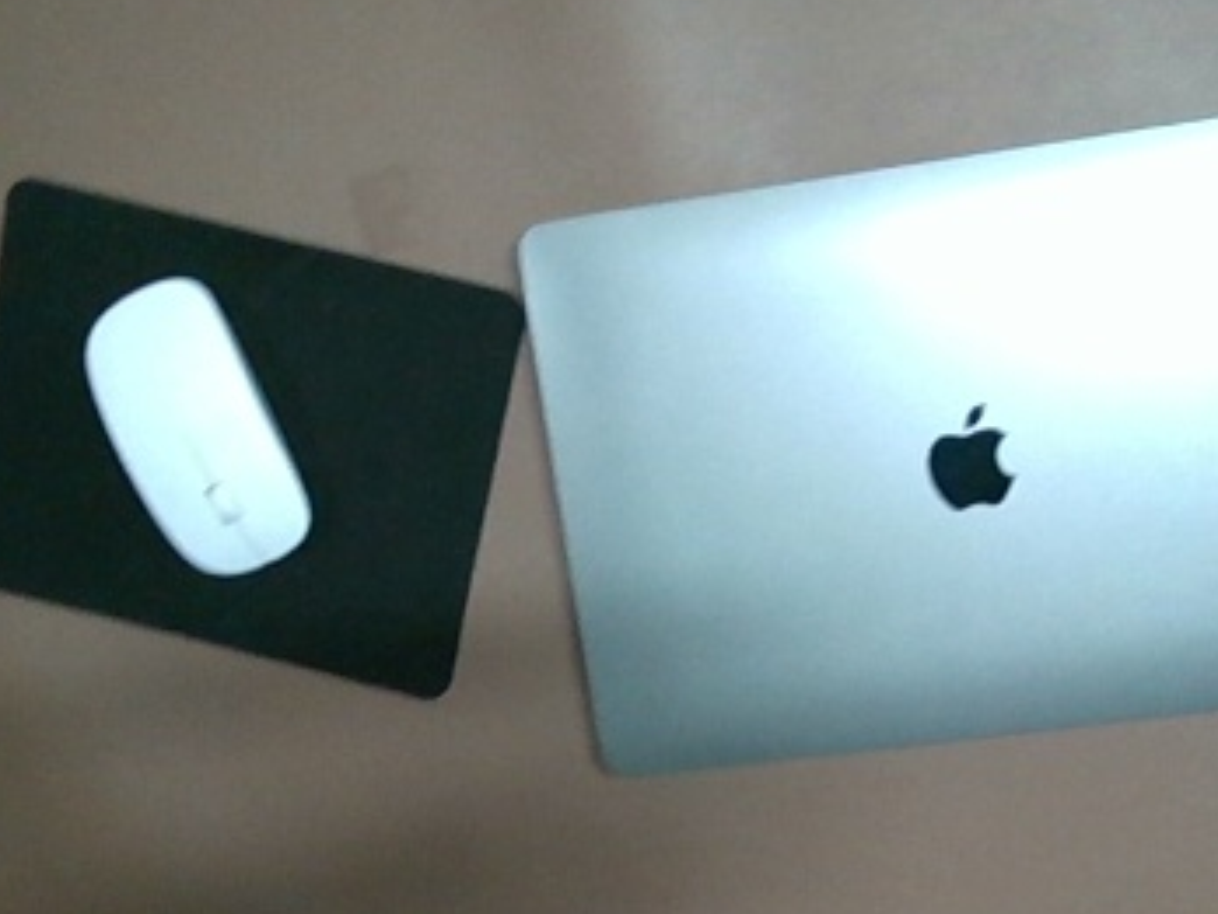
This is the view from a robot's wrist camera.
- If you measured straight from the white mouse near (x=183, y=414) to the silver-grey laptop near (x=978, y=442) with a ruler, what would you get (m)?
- Around 0.294m.
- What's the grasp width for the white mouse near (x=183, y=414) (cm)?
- Around 5.9cm.
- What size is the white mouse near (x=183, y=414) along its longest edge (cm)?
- Around 11.0cm.
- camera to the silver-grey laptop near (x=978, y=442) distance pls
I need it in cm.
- Around 49.6cm.
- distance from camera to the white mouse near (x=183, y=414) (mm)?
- Around 503mm.
